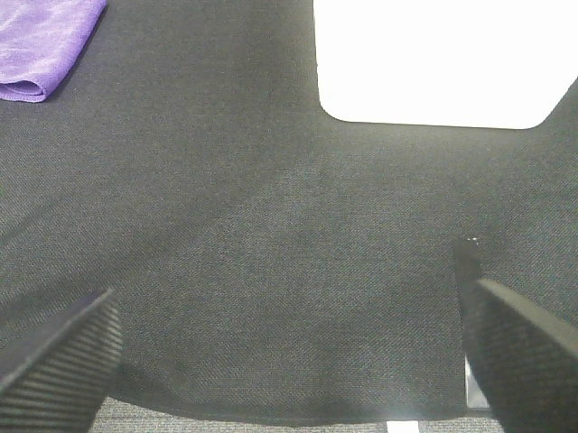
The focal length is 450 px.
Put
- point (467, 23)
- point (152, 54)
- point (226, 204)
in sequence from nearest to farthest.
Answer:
point (467, 23)
point (226, 204)
point (152, 54)

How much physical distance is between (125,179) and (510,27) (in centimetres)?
33.1

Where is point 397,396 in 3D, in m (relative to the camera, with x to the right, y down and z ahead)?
(0.072, 0.131, 0.304)

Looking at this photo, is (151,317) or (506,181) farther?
(506,181)

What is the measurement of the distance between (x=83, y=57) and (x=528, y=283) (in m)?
0.484

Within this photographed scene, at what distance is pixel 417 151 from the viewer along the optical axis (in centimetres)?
41.9

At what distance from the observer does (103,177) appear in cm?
40.8

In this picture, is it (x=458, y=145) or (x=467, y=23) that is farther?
(x=458, y=145)

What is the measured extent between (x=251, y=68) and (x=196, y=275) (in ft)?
0.793

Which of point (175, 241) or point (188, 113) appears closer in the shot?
point (175, 241)

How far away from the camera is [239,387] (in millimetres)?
309

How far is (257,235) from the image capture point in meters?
0.373

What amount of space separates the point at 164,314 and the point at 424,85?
0.282m

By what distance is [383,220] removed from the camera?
38.0 cm

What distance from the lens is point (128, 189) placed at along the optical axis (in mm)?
400

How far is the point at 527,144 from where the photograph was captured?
16.53 inches

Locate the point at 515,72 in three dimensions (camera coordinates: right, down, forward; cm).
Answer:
(18.0, -10.2, 36.3)

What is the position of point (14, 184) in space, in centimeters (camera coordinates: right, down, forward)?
(-24.3, -1.5, 40.4)

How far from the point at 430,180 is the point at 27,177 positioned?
359mm

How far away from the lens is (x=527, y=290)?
0.342 meters

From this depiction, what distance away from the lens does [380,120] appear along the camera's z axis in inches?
17.20

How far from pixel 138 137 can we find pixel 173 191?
7.6 cm

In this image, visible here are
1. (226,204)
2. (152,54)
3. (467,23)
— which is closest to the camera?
(467,23)
